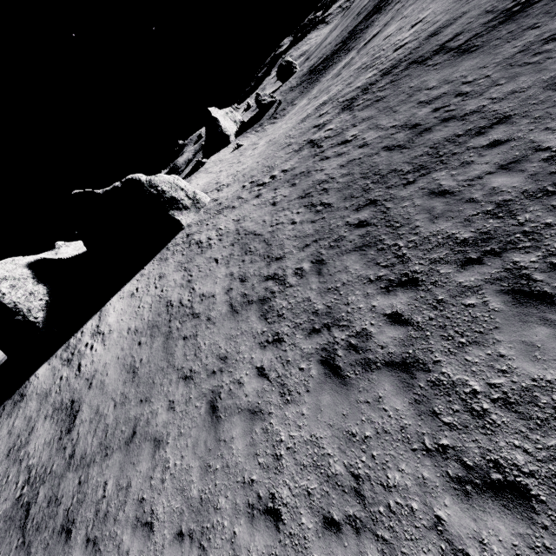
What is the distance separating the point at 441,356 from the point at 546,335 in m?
1.57

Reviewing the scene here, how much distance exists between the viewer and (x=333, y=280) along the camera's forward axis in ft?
28.5

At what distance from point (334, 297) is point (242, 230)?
9.47 metres

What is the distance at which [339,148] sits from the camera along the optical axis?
14.7m

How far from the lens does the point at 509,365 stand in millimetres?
4559

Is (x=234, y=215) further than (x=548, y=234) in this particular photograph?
Yes

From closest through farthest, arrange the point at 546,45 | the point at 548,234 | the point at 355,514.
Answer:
the point at 355,514, the point at 548,234, the point at 546,45

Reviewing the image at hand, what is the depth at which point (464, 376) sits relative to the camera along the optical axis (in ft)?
16.0

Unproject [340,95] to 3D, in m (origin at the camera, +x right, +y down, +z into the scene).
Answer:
(4.89, -14.20, 21.59)

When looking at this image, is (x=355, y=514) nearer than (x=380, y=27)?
Yes

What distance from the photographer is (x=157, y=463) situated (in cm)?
852

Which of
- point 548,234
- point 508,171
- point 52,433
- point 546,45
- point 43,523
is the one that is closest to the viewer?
point 548,234

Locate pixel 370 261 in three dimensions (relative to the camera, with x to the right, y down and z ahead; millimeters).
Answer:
(2709, -496, 8141)

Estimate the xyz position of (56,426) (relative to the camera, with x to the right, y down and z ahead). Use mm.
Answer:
(-11209, 7509, 14094)

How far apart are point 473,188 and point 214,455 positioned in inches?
386

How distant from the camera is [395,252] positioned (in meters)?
7.71

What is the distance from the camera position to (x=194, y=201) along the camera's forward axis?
83.9 feet

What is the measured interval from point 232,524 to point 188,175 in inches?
2326

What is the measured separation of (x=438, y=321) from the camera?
5.77 metres

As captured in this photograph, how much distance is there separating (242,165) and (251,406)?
26720 millimetres

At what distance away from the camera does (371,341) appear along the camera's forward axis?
21.3 feet

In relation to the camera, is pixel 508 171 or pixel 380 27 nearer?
pixel 508 171

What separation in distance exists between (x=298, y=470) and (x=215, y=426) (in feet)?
10.4
